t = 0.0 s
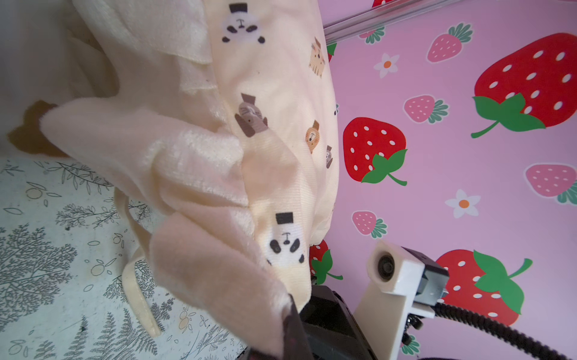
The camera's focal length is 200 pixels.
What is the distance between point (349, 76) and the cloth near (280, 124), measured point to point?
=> Approx. 22.3 inches.
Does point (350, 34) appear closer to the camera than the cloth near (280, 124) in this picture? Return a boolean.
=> False
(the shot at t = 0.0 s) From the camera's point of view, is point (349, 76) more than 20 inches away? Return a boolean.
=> True
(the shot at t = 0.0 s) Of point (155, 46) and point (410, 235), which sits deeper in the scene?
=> Point (410, 235).
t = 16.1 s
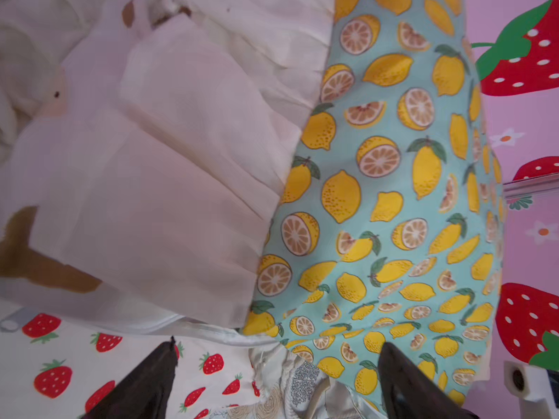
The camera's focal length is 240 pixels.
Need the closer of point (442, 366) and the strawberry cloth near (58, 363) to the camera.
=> The strawberry cloth near (58, 363).
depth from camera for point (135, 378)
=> Approx. 2.7 inches.
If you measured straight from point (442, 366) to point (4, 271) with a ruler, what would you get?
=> Approx. 12.3 inches.
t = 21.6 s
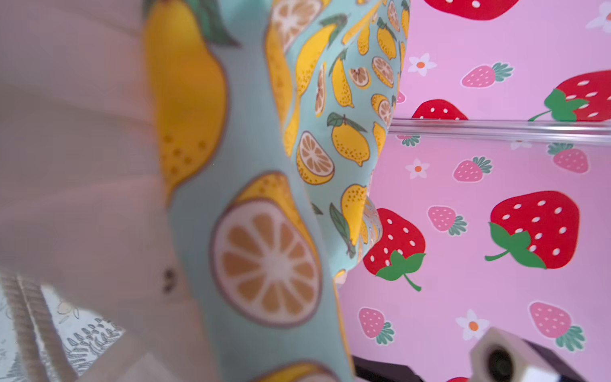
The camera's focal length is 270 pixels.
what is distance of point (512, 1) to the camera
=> Approx. 18.7 inches.
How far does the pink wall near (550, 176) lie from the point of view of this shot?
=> Approx. 25.9 inches.
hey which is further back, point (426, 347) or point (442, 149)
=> Point (442, 149).
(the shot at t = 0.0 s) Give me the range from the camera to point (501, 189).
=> Approx. 17.5 inches.
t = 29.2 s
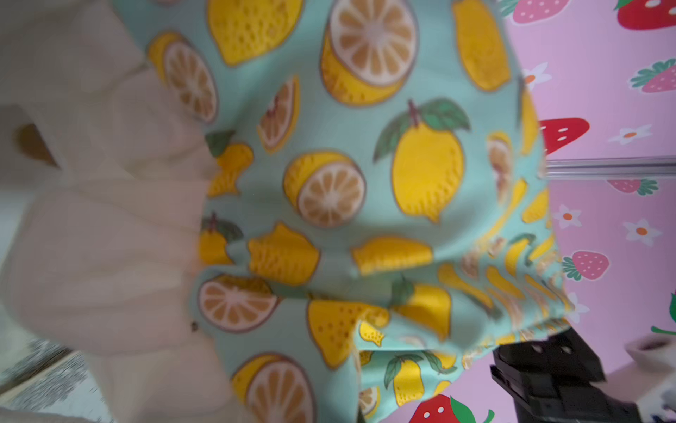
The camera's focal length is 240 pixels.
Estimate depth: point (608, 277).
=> Approx. 21.6 inches.
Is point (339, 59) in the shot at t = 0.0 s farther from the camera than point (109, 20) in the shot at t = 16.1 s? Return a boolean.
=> True
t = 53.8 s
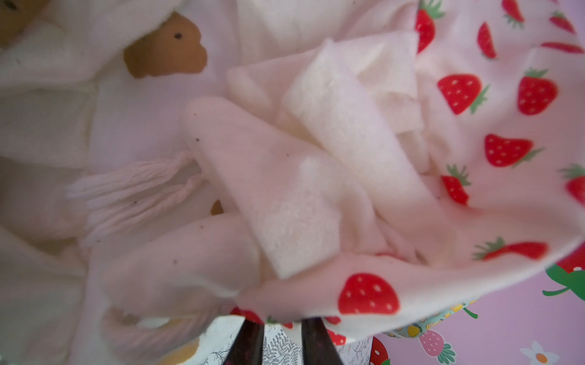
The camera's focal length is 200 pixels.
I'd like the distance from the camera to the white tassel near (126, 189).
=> Approx. 3.3 inches.
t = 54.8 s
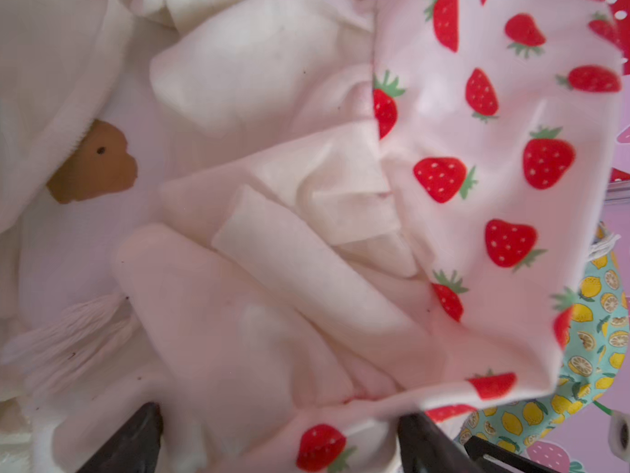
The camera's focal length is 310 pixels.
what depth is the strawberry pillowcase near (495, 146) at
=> Approx. 4.2 inches.
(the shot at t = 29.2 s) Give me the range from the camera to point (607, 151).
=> Approx. 22.3 inches.
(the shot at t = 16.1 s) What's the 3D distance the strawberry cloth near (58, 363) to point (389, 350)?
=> Approx. 6.9 inches.
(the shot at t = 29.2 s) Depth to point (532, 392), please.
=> Approx. 7.1 inches.
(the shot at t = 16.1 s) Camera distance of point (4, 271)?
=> Approx. 3.7 inches.
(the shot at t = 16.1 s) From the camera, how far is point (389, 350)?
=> Approx. 3.3 inches.
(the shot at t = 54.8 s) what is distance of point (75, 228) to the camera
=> Approx. 4.5 inches.
